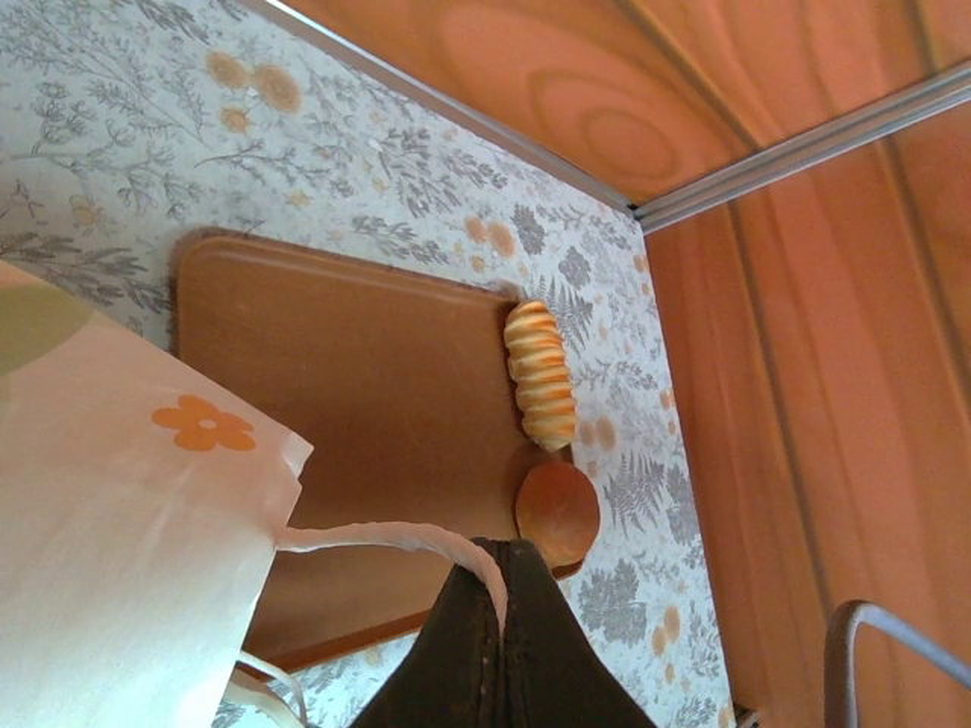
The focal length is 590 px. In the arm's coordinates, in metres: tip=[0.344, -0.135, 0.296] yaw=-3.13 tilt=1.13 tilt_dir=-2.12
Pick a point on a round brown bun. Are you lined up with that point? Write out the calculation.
Round brown bun: pixel (557, 508)
Going straight down, the gripper lands at: (36, 602)
Gap right in the image ≈ 0.350 m
Gap up in the image ≈ 0.082 m
Image right, in the arm's axes = (cos(yaw), sin(yaw)) = (cos(-3.13), sin(-3.13)) = (-1.000, -0.012)
Image up, in the arm's axes = (-sin(yaw), cos(yaw)) = (0.012, -1.000)
Move = gap right × image right + gap up × image up = 0.350 × (-1.000, -0.012) + 0.082 × (0.012, -1.000) = (-0.349, -0.086) m
New position = tip + move = (0.344, -0.135) + (-0.349, -0.086) = (-0.005, -0.221) m
Distance to move = √((-0.349)² + (-0.086)²) = 0.359 m
Lined up (within 0.02 m)? 0.359 ≥ 0.02, so no
